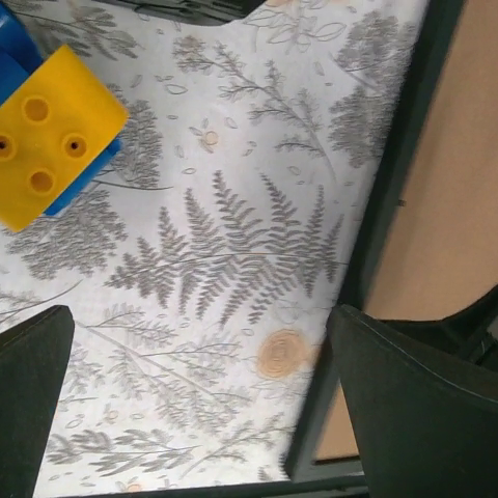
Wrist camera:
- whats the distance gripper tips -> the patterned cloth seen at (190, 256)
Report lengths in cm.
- about 12 centimeters
